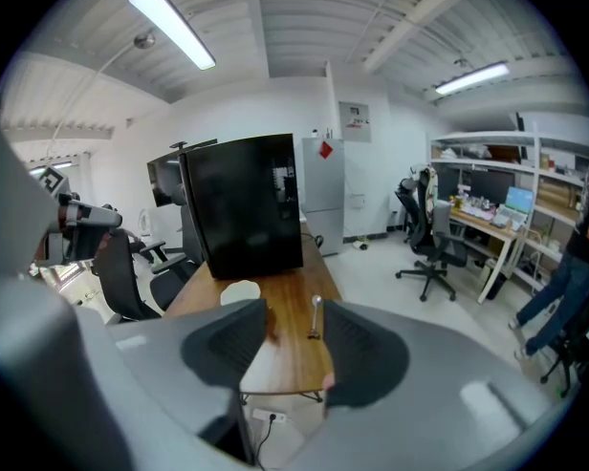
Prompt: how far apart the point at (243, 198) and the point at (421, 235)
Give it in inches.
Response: 57.5 in.

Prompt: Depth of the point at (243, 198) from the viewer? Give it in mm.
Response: 424 mm.

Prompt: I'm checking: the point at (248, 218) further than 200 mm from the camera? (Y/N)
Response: Y.

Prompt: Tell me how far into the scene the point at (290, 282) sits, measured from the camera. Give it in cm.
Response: 50.7 cm.

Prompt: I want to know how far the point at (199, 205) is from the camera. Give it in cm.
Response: 41.7 cm.

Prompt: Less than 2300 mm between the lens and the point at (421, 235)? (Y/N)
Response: Y.

